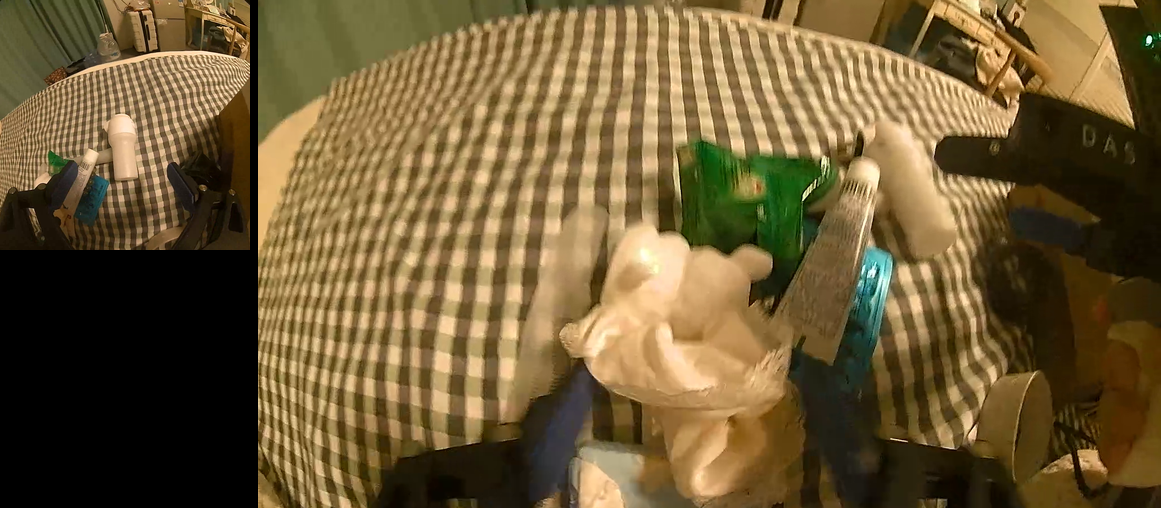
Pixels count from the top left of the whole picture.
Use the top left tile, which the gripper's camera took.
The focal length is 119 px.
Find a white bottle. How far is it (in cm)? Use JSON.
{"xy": [123, 148], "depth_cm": 15.7}
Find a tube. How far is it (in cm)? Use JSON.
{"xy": [84, 173], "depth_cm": 15.4}
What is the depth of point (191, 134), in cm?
17.1
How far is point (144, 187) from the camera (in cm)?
15.5
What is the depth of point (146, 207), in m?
0.143
